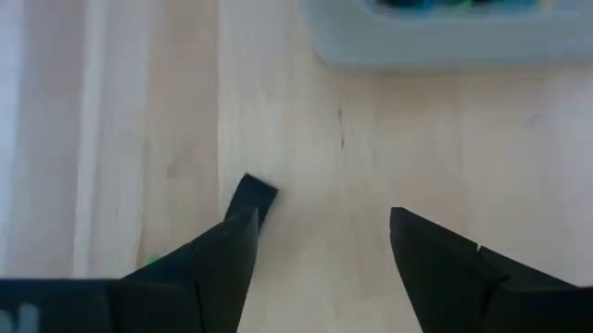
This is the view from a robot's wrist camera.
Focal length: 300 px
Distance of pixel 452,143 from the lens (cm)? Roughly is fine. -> about 16 cm
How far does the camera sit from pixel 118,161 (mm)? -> about 191 mm
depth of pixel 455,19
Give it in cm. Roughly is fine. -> about 12 cm
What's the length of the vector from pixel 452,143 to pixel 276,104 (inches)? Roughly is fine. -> about 4 in
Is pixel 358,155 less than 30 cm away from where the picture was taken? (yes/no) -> yes
